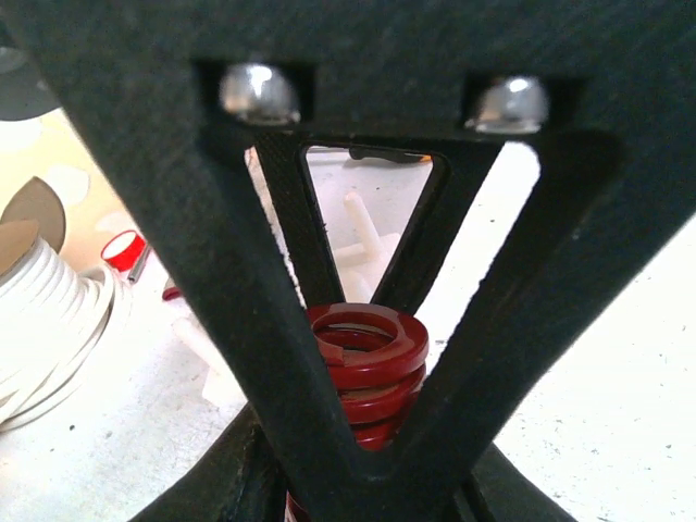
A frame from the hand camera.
what depth is the surface at (x=589, y=109) at
Answer in a sentence. -> I'd estimate 3.7 cm.
How far is it from the surface at (x=589, y=109) over to the surface at (x=21, y=146)? Tell me briefly. -> approx 60.8 cm
Depth of the surface at (x=11, y=250) from the viewer? Tell me briefly. -> 36.3 cm or so.
camera to the surface at (x=21, y=146) distance pls
Tell me briefly. -> 47.7 cm from the camera.
